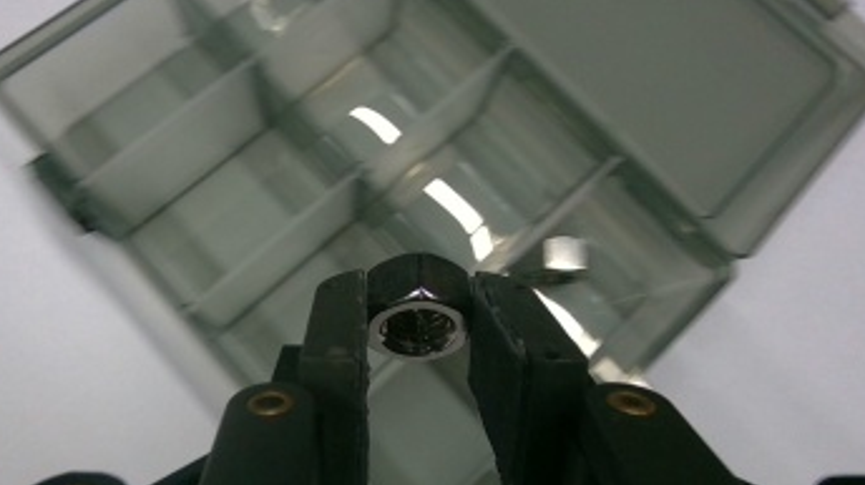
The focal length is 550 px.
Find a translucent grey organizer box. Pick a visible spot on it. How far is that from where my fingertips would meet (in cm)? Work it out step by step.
Where the fingertips would meet: at (417, 315), depth ~ 11.2 cm
Translucent grey organizer box: at (546, 164), depth ~ 20.7 cm
Forward = object depth - fingertip depth = 20.7 - 11.2 = 9.5 cm
Right of the fingertips ~ 5.7 cm
Down from the fingertips ~ -5.1 cm
Distance = sqrt(forward**2 + right**2 + down**2) = sqrt(9.5**2 + 5.7**2 + (-5.1)**2) = 12.2 cm
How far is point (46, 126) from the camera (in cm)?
19.0
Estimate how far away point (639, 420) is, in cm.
6.4
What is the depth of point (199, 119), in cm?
16.8
